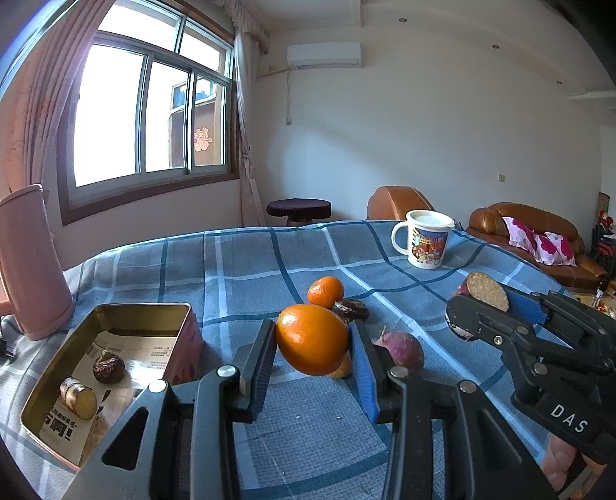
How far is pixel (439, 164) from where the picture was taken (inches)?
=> Roughly 83.9 inches.
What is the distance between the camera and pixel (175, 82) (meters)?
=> Roughly 1.172 meters.
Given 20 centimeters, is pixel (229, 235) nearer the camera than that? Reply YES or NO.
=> NO.
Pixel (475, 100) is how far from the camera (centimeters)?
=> Roughly 170.0 centimeters.
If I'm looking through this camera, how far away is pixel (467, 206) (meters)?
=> Roughly 2.229 meters.
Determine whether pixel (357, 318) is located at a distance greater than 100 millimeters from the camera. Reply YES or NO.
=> YES.
